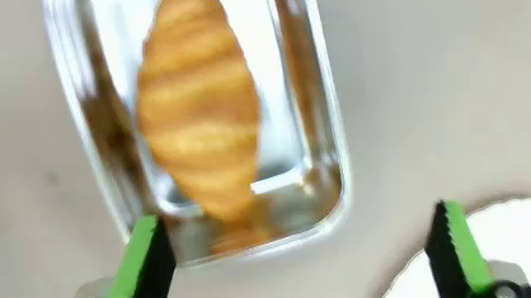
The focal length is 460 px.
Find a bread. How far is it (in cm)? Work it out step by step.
Pixel: (197, 99)
Opposite edges: (137, 98), (257, 98)
Size in the image = 257 - 137 = 120 px
Real size ≈ 6.4 cm
Depth = focal length · real size / size in the image = 460 · 6.4 / 120 = 24.5 cm
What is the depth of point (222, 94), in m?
0.236
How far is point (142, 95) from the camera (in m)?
0.239
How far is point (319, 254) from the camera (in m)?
0.319
